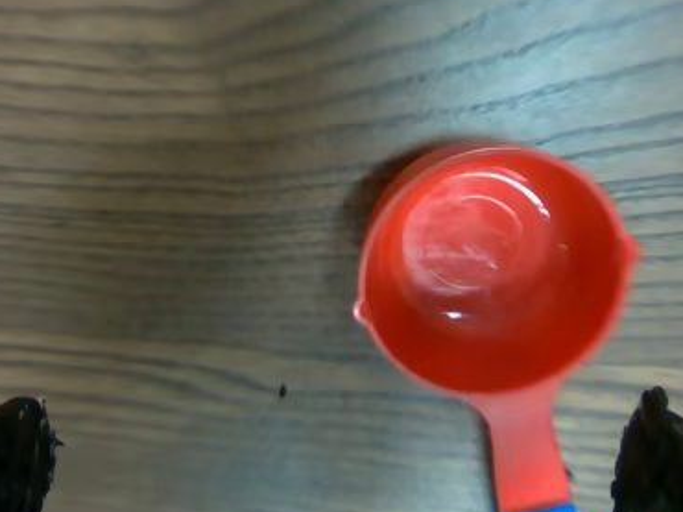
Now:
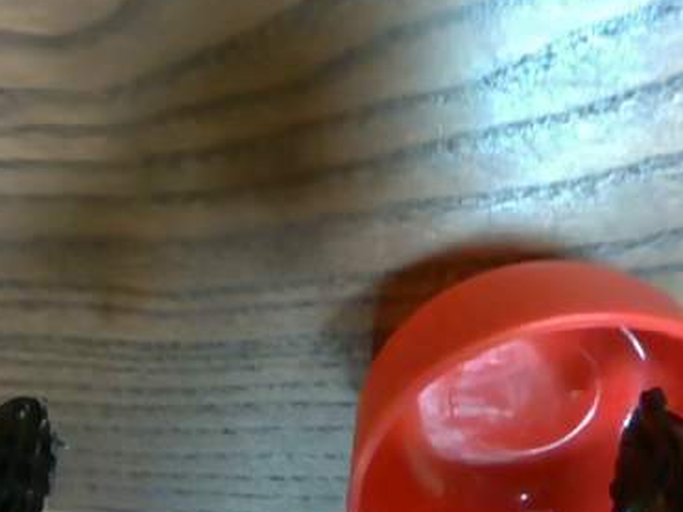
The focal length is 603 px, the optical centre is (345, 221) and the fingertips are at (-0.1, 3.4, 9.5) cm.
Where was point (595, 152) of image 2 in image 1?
[514, 82]
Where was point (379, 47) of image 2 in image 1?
[377, 16]
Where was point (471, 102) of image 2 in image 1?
[434, 51]
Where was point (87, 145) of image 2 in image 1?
[188, 80]
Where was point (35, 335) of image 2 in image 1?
[145, 211]
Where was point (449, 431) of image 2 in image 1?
[423, 270]
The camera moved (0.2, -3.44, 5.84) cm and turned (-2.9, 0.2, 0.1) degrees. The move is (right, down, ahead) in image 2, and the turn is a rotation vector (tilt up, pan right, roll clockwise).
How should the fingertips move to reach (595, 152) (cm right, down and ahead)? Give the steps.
Match in image 1: (514, 82)
Lens distortion: small
Without the rotation = (514, 82) rotated by (2.9, -0.2, -0.1) degrees = (514, 49)
Parallax in y = 49 - 152 = -103 px
Pixels from centre = 49 - 221 = -172 px
Depth = (focal length * move down - pixels from centre * move ahead) / parallax = (603 * (-3.44) - (-172) * 5.84) / (-103) = (-2074.32 - (-1004.48)) / (-103) = -1069.84 / (-103) = 10.4 cm
Right of the camera = (x - centre x) * depth / focal length = (595 - 345) * 10.4 / 603 = 4.3 cm
Down from the camera = (y - centre y) * depth / focal length = (152 - 221) * 10.4 / 603 = -1.2 cm
Offset = (right, down, depth) - fingertips = (4.3, -1.2, 10.4) - (-0.1, 3.4, 9.5) = (4.4, -4.6, 0.9) cm
Would the fingertips close on that exact spot? no
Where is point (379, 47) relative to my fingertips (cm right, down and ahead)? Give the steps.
Match in image 1: (377, 16)
Lens distortion: small
Without the rotation = (377, 16) rotated by (2.9, -0.2, -0.1) degrees = (375, -19)
Parallax in y = -19 - 47 = -66 px
Pixels from centre = -19 - 221 = -240 px
Depth = (focal length * move down - pixels from centre * move ahead) / parallax = (603 * (-3.44) - (-240) * 5.84) / (-66) = (-2074.32 - (-1401.6)) / (-66) = -672.72 / (-66) = 10.2 cm
Right of the camera = (x - centre x) * depth / focal length = (379 - 345) * 10.2 / 603 = 0.6 cm
Down from the camera = (y - centre y) * depth / focal length = (47 - 221) * 10.2 / 603 = -2.9 cm
Offset = (right, down, depth) - fingertips = (0.6, -2.9, 10.2) - (-0.1, 3.4, 9.5) = (0.7, -6.3, 0.7) cm
Would the fingertips close on that exact spot? no
